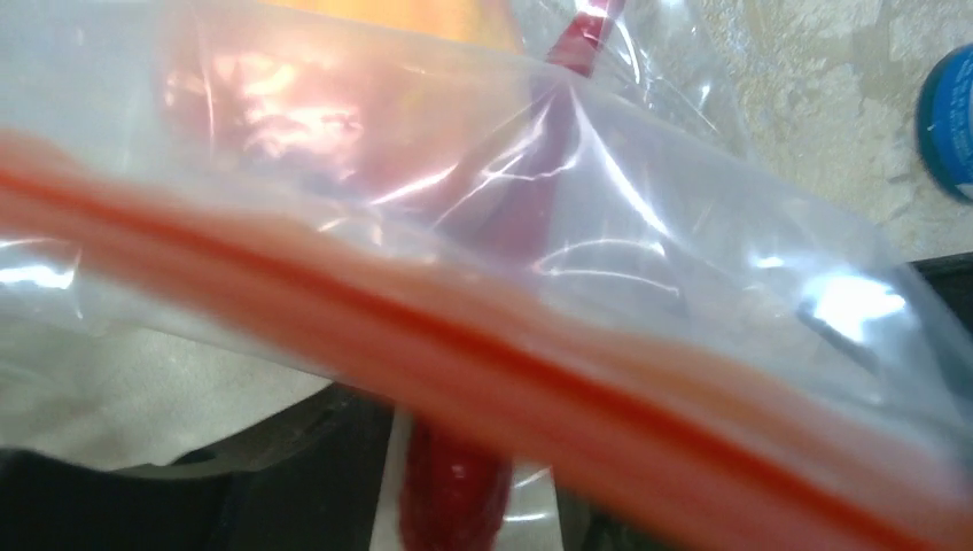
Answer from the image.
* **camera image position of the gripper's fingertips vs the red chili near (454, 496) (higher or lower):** higher
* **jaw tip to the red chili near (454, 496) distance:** 39 millimetres
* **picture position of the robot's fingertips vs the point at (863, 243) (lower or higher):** lower
